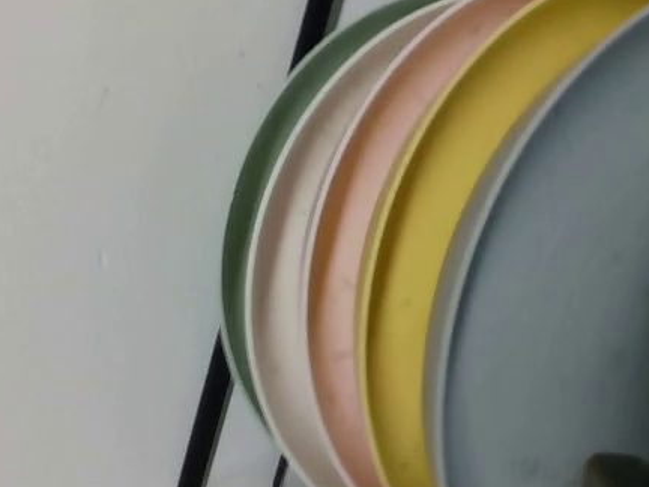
Compared with the spot at pixel 308,304, is the spot at pixel 0,409 farther from the camera?
(a) Yes (b) No
=> (a)
Compared with the spot at pixel 589,397, is the spot at pixel 215,453 farther from the camera?
(a) Yes (b) No
=> (a)
Straight-line distance, the spot at pixel 0,409 to the spot at pixel 308,304?
(a) 7.6 cm (b) 19.8 cm (c) 12.3 cm (d) 4.7 cm
=> (b)
What distance is the spot at pixel 389,366 from the camera at?
(a) 5.3 cm (b) 23.4 cm (c) 11.2 cm
=> (b)
Checking: how far is the spot at pixel 589,397 from the spot at pixel 389,366?
(a) 6.2 cm (b) 3.8 cm
=> (a)
How far off is the spot at pixel 215,453 from the spot at pixel 335,203?
(a) 42.4 cm (b) 24.7 cm (c) 125.3 cm (d) 72.9 cm
=> (b)
The spot at pixel 335,203: less than 50 cm from camera?
(a) No (b) Yes
=> (b)
